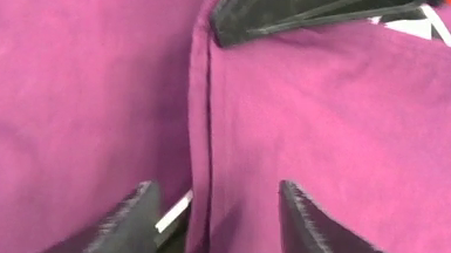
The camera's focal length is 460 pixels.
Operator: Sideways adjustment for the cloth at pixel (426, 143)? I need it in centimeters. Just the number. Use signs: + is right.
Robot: 9.9
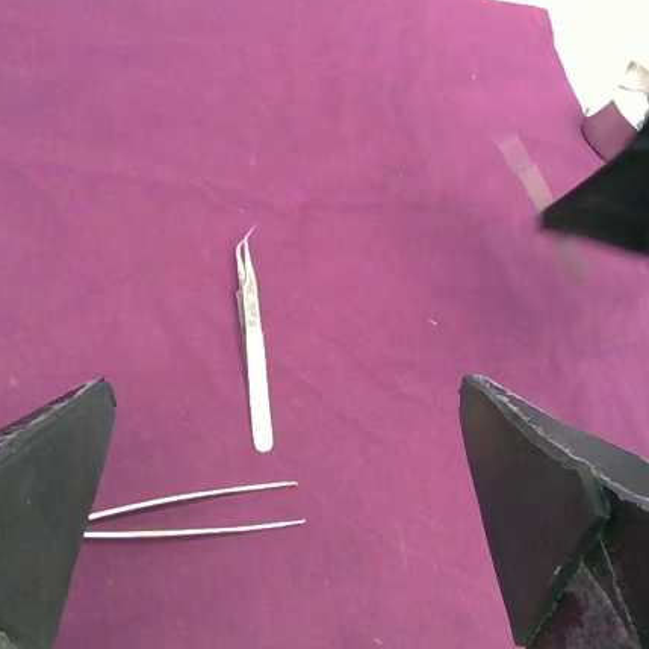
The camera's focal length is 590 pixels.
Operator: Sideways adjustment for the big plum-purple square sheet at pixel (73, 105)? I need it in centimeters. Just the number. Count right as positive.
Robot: -12.2
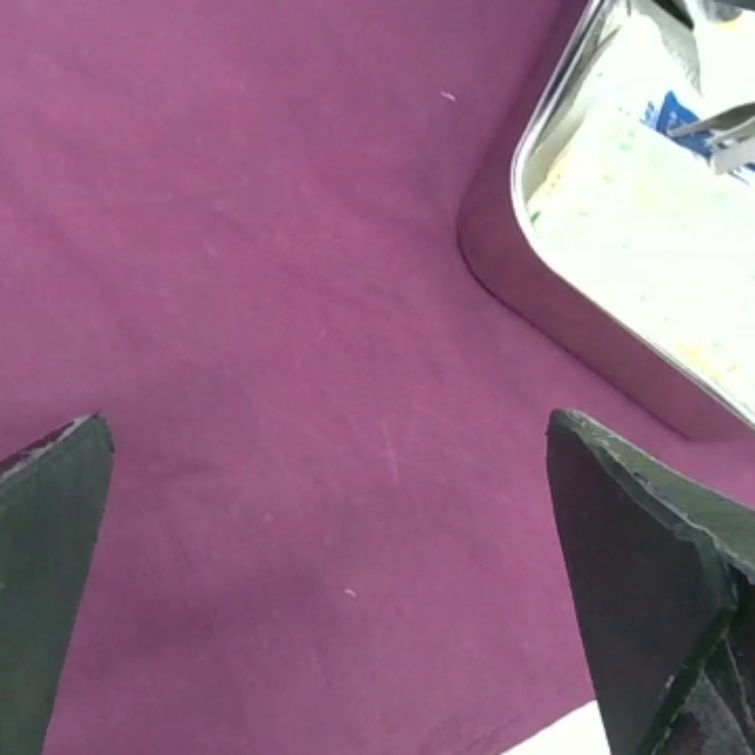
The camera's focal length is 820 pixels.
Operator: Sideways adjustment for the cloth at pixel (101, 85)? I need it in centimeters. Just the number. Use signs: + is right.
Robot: -7.4
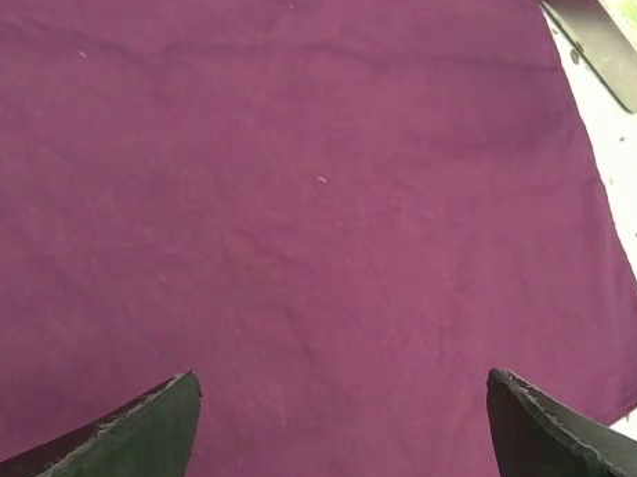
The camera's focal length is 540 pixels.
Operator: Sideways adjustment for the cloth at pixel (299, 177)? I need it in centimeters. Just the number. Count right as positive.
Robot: -3.3
